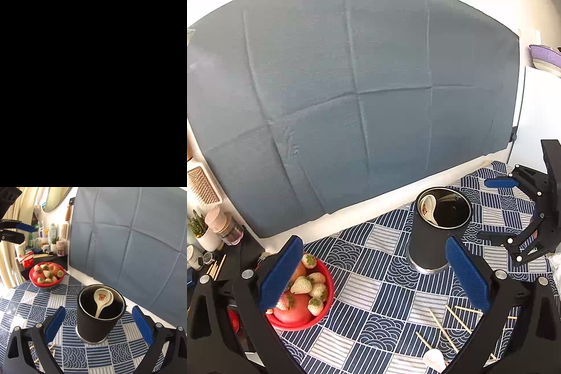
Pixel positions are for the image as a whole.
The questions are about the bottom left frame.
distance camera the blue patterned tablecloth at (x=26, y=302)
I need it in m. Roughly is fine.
It's 0.30 meters away.

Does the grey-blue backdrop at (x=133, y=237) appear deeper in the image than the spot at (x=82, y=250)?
Nope.

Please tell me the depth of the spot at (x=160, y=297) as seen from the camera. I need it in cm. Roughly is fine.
29 centimeters, roughly.

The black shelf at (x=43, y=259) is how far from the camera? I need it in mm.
The camera is 513 millimeters from the black shelf at (x=43, y=259).

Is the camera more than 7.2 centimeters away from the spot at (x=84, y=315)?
Yep.

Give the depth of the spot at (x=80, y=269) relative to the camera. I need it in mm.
About 560 millimeters from the camera.

